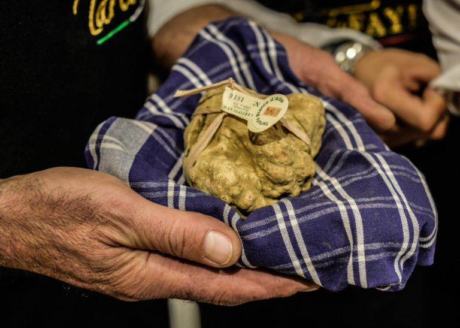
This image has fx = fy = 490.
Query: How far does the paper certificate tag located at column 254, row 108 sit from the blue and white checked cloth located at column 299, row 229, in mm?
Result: 69
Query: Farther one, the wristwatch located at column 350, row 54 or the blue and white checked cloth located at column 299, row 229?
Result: wristwatch
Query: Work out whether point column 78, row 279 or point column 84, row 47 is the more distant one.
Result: point column 84, row 47
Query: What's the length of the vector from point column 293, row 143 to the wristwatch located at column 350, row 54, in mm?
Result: 178
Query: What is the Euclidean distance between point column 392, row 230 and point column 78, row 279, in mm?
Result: 168
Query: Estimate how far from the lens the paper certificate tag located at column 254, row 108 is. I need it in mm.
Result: 267
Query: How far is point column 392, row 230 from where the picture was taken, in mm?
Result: 251
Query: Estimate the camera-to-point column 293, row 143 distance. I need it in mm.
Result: 274
